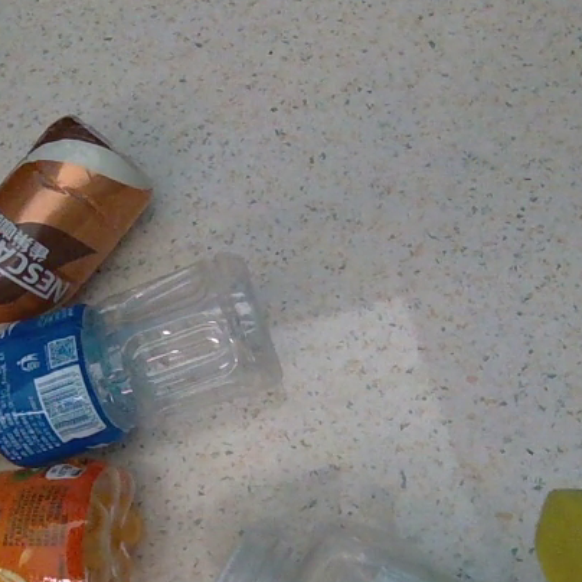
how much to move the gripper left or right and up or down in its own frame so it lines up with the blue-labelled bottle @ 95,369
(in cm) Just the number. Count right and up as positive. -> -6.2, -4.7
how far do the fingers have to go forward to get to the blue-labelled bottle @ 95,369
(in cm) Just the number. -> 11.9
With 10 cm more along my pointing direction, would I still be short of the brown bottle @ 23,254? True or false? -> True
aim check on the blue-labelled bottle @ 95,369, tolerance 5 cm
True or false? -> False
